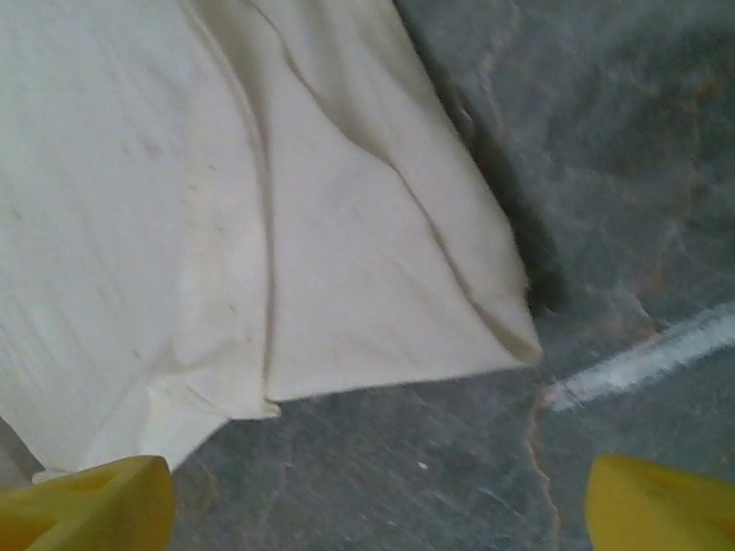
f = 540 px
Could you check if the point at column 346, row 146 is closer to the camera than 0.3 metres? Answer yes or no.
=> Yes
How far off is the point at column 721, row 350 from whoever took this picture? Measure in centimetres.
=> I'd estimate 13.3 centimetres.
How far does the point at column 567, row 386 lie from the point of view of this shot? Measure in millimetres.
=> It's roughly 164 millimetres from the lens.
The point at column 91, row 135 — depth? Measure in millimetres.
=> It's about 249 millimetres away.
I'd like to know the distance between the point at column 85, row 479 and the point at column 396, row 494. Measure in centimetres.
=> I'd say 18.2 centimetres.
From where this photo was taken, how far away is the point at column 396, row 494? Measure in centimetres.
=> Roughly 24.2 centimetres from the viewpoint.
